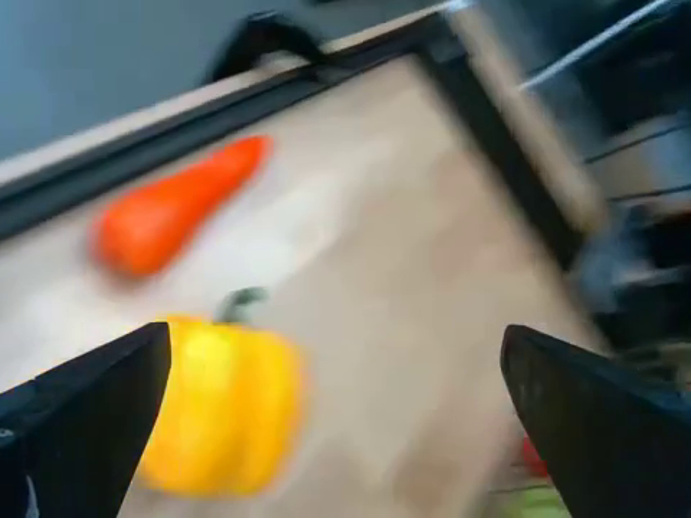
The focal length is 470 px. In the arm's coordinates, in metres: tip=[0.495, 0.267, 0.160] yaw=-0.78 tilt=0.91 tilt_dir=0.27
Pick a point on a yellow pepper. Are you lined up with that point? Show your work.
Yellow pepper: pixel (231, 409)
Spot straight below the gripper: (197, 392)
Gap right in the image ≈ 0.015 m
Gap up in the image ≈ -0.005 m
Image right, in the arm's axes = (cos(yaw), sin(yaw)) = (cos(-0.78), sin(-0.78)) = (0.711, -0.703)
Image up, in the arm's axes = (-sin(yaw), cos(yaw)) = (0.703, 0.711)
Move = gap right × image right + gap up × image up = 0.015 × (0.711, -0.703) + (-0.005) × (0.703, 0.711) = (0.007, -0.014) m
New position = tip + move = (0.495, 0.267) + (0.007, -0.014) = (0.502, 0.253) m
Length of the move = √(0.007² + (-0.014)²) = 0.016 m
Lined up (within 0.02 m)? 0.016 < 0.02, so yes
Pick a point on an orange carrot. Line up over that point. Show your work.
Orange carrot: pixel (151, 222)
Spot straight below the gripper: (197, 392)
Gap right in the image ≈ -0.019 m
Gap up in the image ≈ 0.083 m
Image right, in the arm's axes = (cos(yaw), sin(yaw)) = (cos(-0.78), sin(-0.78)) = (0.711, -0.703)
Image up, in the arm's axes = (-sin(yaw), cos(yaw)) = (0.703, 0.711)
Move = gap right × image right + gap up × image up = -0.019 × (0.711, -0.703) + 0.083 × (0.703, 0.711) = (0.045, 0.072) m
New position = tip + move = (0.495, 0.267) + (0.045, 0.072) = (0.540, 0.339) m
Length of the move = √(0.045² + 0.072²) = 0.085 m
Lined up before moving (within 0.02 m)? 0.085 ≥ 0.02, so no
